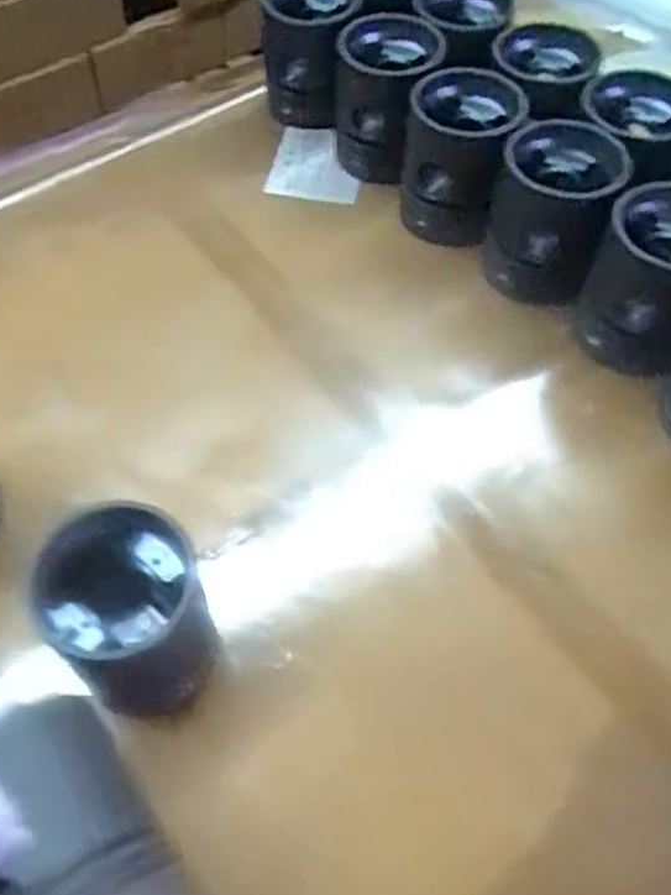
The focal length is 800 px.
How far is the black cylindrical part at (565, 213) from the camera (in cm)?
64.3
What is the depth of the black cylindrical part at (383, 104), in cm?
73.8
